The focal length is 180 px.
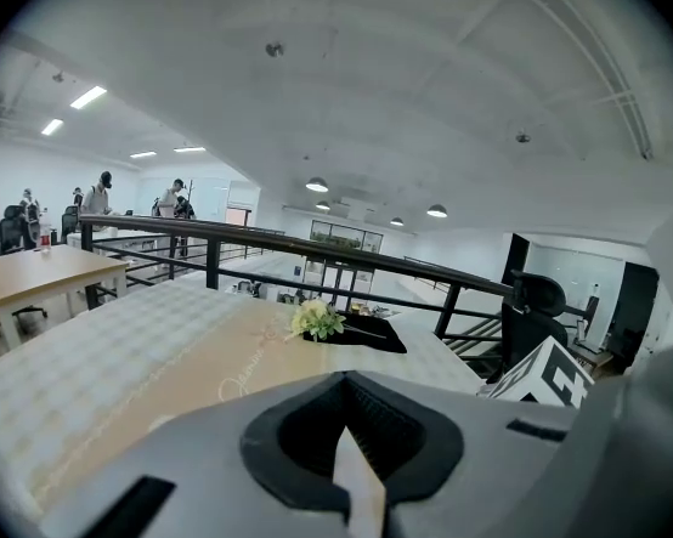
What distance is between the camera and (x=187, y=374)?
0.859ft

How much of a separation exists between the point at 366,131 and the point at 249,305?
4319 mm

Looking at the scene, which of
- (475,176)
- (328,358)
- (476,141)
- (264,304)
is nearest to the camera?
(328,358)

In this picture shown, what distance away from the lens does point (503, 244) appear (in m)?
3.629

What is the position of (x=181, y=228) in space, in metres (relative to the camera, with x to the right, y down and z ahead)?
(-0.855, -0.234, 0.843)

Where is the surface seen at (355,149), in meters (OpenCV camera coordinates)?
(0.459, -3.020, 4.227)

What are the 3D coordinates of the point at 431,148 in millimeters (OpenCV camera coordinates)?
(2059, -2674, 3392)

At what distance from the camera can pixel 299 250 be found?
2.943 feet

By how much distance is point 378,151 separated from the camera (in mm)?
4089

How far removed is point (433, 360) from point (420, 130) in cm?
415.4

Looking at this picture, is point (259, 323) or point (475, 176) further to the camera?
point (475, 176)

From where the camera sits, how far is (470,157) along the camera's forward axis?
313.1 cm

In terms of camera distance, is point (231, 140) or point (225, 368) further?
point (231, 140)

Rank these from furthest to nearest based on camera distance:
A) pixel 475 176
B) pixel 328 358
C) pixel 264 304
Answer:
pixel 475 176 > pixel 264 304 > pixel 328 358

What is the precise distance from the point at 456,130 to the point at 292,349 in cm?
425.8

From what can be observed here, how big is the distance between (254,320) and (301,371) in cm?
25.6

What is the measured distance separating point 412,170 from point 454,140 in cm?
163.9

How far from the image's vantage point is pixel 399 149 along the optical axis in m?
3.818

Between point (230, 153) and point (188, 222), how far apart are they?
10.144ft

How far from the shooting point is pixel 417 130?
9.883 ft

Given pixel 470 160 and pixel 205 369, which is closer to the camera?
pixel 205 369

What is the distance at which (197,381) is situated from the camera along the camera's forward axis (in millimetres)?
255

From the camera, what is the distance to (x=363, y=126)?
3.338 metres
